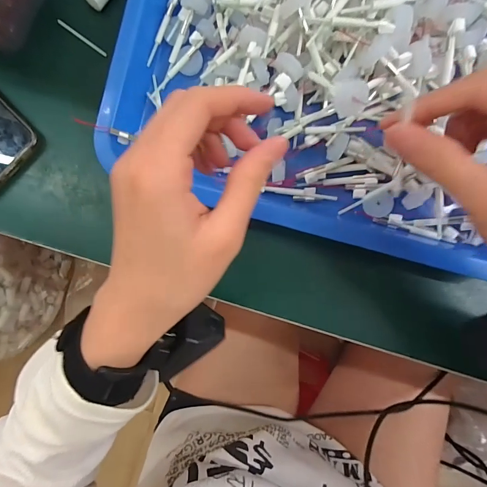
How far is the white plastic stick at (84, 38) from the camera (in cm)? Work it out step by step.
Opposite edges: (56, 20), (107, 56)
True size ≈ 5.7 cm
Size in pixels = √((107 - 56)² + (56 - 20)²) = 62 px
Focal length ≈ 350 px
Distance from the camera = focal length × true size / size in pixels = 350 × 5.7 / 62 = 32.2 cm
